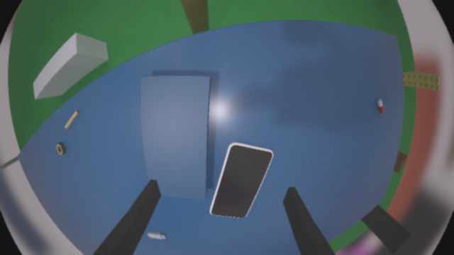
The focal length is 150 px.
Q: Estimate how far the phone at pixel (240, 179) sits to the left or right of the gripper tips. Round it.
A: right by 2 centimeters
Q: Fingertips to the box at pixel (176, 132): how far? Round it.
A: ~12 centimeters
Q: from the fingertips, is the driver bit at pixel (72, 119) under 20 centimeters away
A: no
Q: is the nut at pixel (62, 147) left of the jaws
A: yes
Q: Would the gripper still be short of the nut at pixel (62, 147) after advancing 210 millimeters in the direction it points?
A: no
